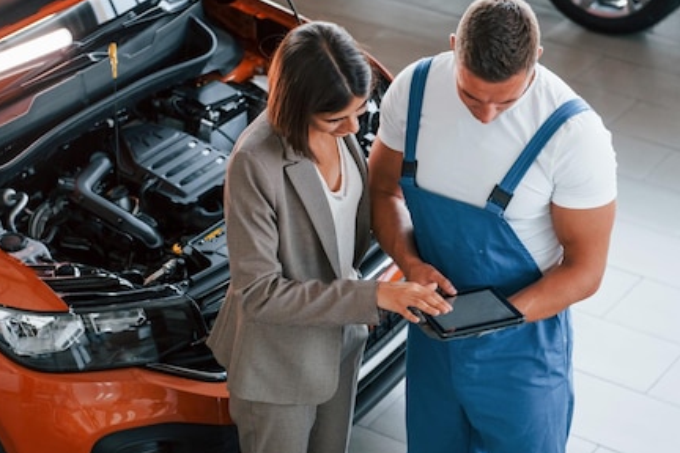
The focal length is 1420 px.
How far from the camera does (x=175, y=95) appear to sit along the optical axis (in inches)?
151

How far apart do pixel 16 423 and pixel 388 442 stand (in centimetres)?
119

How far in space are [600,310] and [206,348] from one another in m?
1.67

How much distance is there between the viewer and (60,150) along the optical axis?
3.55 meters

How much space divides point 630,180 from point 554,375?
232 centimetres

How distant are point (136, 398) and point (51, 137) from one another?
79 centimetres

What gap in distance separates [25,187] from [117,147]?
0.82 feet

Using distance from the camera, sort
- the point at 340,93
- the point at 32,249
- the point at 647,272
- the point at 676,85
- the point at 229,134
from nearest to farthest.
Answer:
the point at 340,93 → the point at 32,249 → the point at 229,134 → the point at 647,272 → the point at 676,85

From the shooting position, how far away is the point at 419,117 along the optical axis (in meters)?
2.74

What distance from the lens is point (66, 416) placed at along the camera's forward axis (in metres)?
2.83

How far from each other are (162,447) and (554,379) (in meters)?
0.82

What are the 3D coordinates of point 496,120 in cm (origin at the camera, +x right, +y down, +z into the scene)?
(29, -20, 264)

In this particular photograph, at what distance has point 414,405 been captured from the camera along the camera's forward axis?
302 cm

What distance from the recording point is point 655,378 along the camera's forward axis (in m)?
4.02

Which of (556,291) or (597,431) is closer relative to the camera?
(556,291)

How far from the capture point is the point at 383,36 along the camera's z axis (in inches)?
238

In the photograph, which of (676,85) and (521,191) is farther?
(676,85)

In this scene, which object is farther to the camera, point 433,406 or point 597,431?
point 597,431

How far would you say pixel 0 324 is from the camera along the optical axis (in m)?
2.85

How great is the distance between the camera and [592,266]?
2681 millimetres

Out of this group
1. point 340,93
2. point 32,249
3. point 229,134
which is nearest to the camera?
point 340,93

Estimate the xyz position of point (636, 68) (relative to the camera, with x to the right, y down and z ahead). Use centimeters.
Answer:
(122, -65, 582)

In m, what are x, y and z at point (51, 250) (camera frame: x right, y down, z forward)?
(-0.68, 0.06, 3.35)
